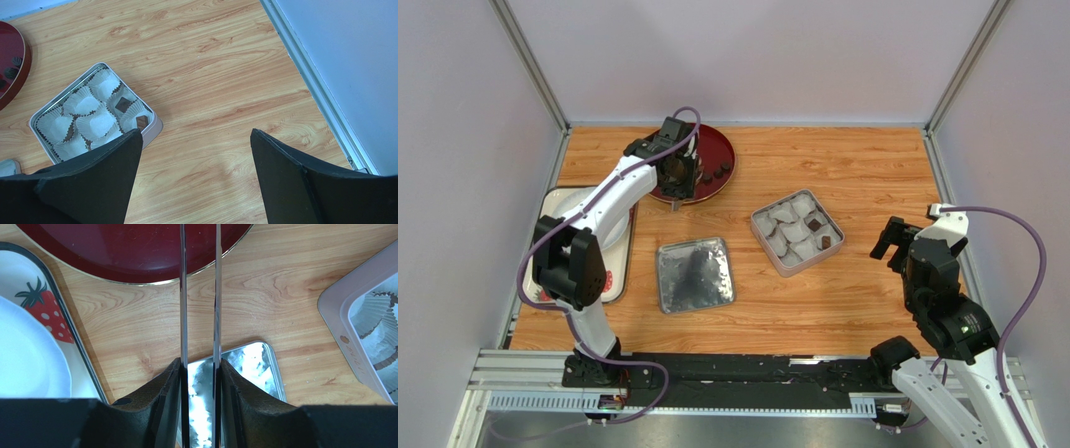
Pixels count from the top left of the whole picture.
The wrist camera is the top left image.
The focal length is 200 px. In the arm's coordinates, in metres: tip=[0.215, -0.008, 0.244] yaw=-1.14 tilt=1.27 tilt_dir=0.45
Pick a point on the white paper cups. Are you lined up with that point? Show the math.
White paper cups: at (100, 123)
Going straight down, the gripper lands at: (208, 168)
Offset right in the picture ≈ -0.201 m
Offset up in the picture ≈ 0.082 m
Picture right, in the arm's axes = (cos(yaw), sin(yaw)) = (cos(-1.14), sin(-1.14)) = (0.418, -0.909)
Picture up, in the arm's axes = (-sin(yaw), cos(yaw)) = (0.909, 0.418)
Move = offset right * picture right + offset up * picture up = -0.201 * (0.418, -0.909) + 0.082 * (0.909, 0.418) = (-0.009, 0.217) m
Goal = tip + move = (0.215, -0.008) + (-0.009, 0.217) = (0.206, 0.209) m
Distance to move = sqrt((-0.009)^2 + 0.217^2) = 0.217 m
Lined up (within 0.02 m)? 0.217 >= 0.02, so no
